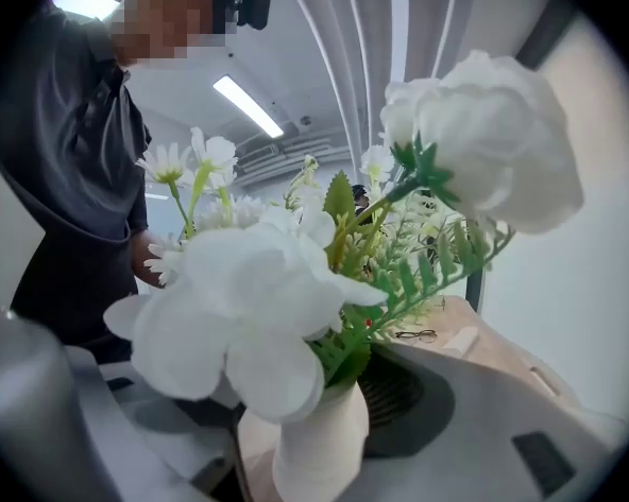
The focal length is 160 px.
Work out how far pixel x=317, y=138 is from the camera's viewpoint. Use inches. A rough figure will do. approx. 99 inches
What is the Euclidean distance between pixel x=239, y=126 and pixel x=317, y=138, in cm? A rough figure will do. approx. 131 centimetres
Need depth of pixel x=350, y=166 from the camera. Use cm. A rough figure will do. approx. 271 centimetres
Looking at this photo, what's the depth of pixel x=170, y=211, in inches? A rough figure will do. approx. 79 inches
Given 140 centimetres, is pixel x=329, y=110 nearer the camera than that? no
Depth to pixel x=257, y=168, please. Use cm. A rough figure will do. approx. 286 centimetres
